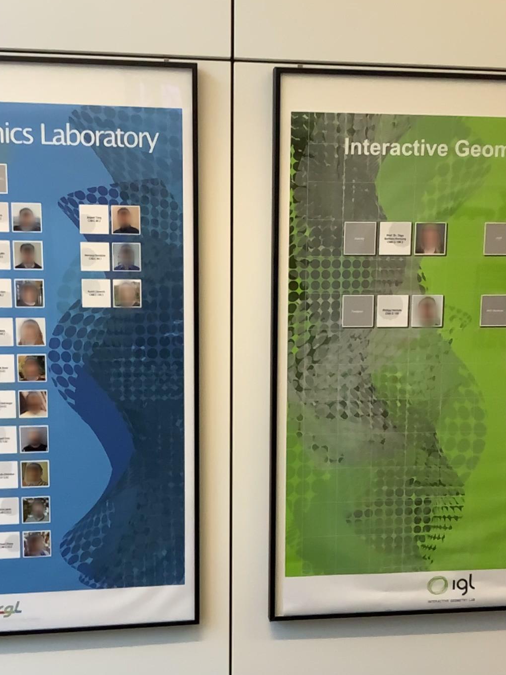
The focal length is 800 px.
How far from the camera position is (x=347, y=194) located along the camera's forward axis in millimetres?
1844

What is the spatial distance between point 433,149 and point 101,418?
985 millimetres

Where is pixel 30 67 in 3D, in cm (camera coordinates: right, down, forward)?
(-48, -58, 174)

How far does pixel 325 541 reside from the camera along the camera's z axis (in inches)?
75.4

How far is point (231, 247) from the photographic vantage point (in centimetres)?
184

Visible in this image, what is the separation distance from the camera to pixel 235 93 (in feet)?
5.94

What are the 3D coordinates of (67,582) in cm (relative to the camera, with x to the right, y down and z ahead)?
(-43, 57, 184)

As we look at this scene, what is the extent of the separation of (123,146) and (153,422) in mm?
622

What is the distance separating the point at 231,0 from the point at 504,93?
66 cm

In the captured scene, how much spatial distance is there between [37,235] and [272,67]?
2.12 feet

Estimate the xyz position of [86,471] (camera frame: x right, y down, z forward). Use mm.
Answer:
(-385, 308, 1826)

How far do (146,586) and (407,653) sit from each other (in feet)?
2.27

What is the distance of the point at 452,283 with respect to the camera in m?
1.90

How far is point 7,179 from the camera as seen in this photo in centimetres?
174

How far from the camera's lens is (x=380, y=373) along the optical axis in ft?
6.22

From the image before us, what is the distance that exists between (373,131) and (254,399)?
678mm

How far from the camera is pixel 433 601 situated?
197 centimetres

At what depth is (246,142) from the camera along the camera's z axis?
5.99ft
